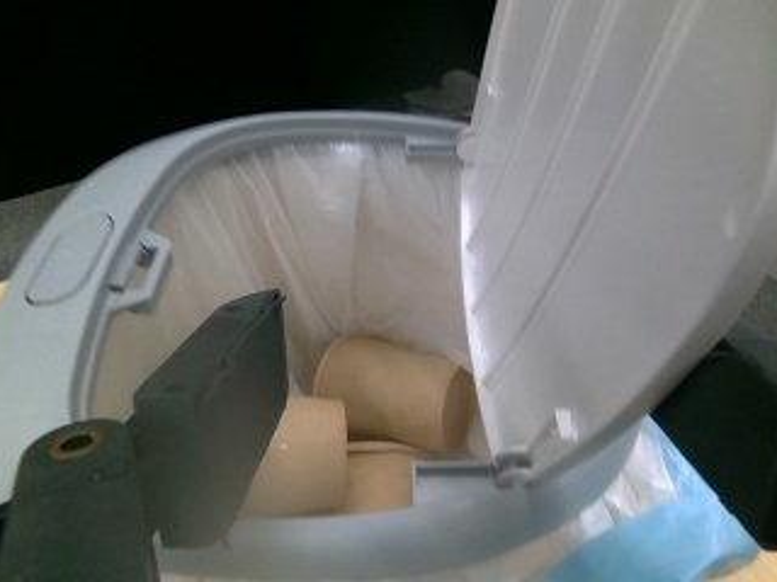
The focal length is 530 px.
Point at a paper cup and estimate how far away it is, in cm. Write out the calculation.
Pixel: (404, 391)
Endpoints: (386, 439), (404, 349)
Span in pixels = √((404 − 386)² + (439 − 349)²) = 92 px
Physical span ≈ 5.4 cm
Depth = focal length × physical span / span in pixels = 530 × 5.4 / 92 = 31.1 cm
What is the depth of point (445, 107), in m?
1.690
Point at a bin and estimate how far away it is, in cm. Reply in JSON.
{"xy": [464, 270], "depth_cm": 21.8}
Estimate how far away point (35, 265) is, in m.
0.177
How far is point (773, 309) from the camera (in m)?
1.320
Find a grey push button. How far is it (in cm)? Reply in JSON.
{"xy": [76, 248], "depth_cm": 17.9}
